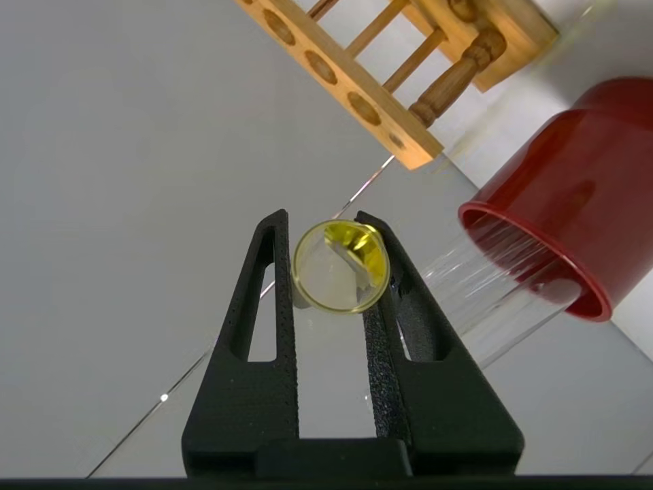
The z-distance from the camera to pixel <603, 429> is 48 cm.
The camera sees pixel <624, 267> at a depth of 19 cm.
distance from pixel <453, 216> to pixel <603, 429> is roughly 28 cm
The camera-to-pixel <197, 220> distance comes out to 42 cm.
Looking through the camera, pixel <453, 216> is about 45 cm away.
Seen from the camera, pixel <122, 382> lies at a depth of 42 cm.
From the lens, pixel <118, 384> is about 42 cm away.
